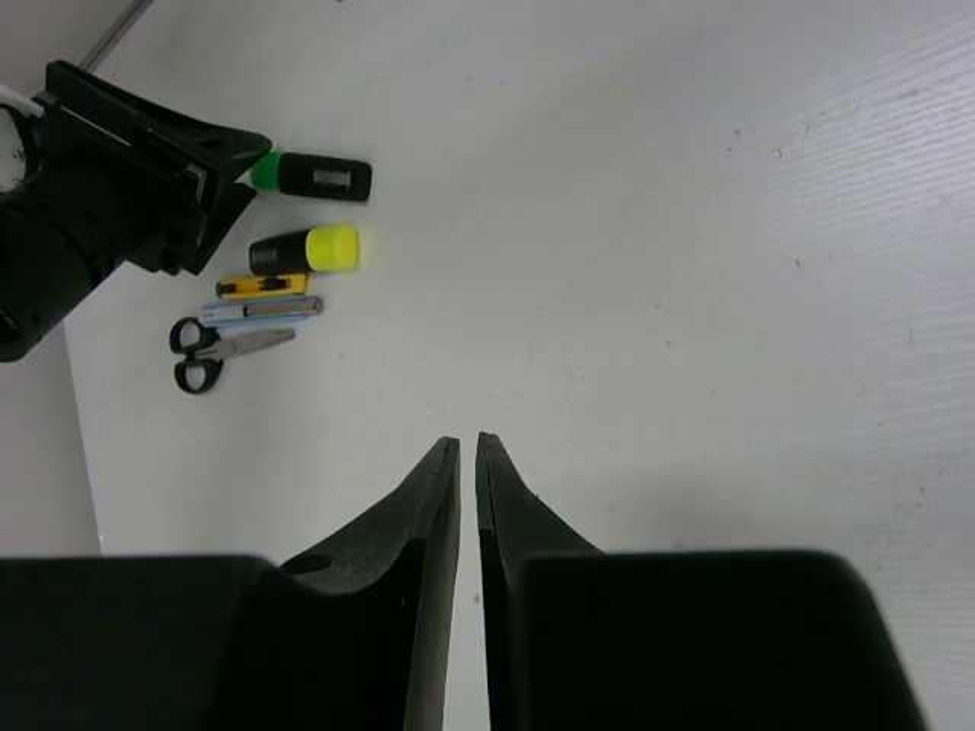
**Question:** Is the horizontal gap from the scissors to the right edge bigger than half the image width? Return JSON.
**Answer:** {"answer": "yes"}

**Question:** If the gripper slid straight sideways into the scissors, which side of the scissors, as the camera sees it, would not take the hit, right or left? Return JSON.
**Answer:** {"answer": "left"}

